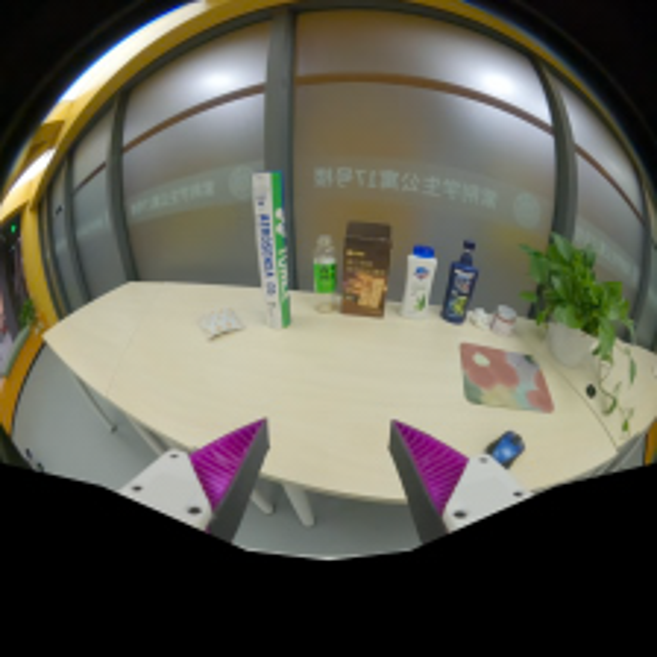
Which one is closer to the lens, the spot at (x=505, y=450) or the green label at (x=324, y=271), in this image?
spot at (x=505, y=450)
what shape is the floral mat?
It's roughly rectangular with rounded corners.
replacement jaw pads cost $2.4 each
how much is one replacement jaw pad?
$2.4 each
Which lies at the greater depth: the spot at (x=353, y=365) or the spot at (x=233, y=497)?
spot at (x=353, y=365)
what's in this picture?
A two-jaw gripper faces a table holding a tall tube, some bottles, a brown box, a floral mat and a potted plant, with frosted glass panels behind.
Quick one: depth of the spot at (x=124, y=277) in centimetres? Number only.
109.3
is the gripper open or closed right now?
The gripper is open.
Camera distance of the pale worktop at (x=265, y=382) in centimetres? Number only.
50.1
